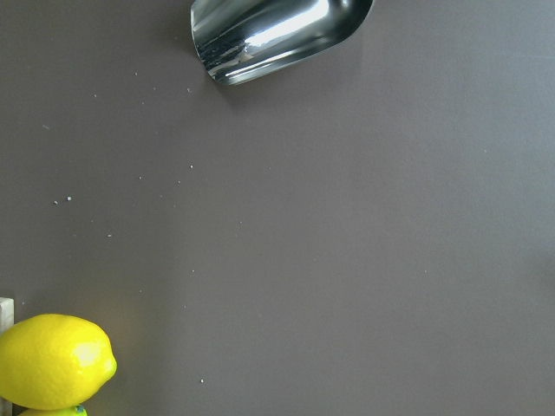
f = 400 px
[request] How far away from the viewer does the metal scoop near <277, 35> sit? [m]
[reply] ~0.307 m.
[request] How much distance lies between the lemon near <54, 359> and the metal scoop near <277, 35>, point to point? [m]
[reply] ~0.286 m.
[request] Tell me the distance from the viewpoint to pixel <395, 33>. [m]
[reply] ~0.339 m.
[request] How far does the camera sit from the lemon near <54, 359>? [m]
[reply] ~0.279 m.
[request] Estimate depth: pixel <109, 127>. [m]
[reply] ~0.329 m.
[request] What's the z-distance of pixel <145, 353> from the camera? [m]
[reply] ~0.337 m.
